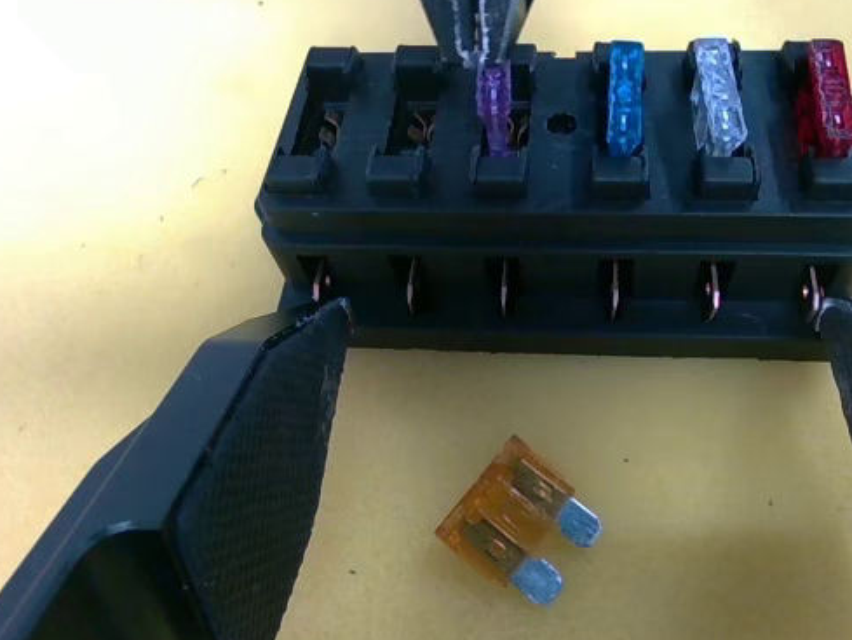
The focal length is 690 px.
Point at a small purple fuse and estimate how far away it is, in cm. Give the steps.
Pixel: (493, 75)
Opposite edges: (492, 63), (497, 155)
Size in the image = √((497 − 492)² + (155 − 63)²) = 92 px
Actual size ≈ 1.3 cm
Distance = focal length × actual size ÷ size in the image = 690 × 1.3 ÷ 92 = 9.8 cm
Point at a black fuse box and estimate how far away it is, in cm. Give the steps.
Pixel: (560, 246)
Opposite edges: (575, 56), (575, 351)
Size in the image = 351 − 56 = 295 px
Actual size ≈ 4.8 cm
Distance = focal length × actual size ÷ size in the image = 690 × 4.8 ÷ 295 = 11.2 cm
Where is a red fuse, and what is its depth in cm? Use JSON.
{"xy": [823, 103], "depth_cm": 9.7}
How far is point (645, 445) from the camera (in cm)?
10.8
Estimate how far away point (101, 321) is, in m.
0.13
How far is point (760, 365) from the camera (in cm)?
11.3
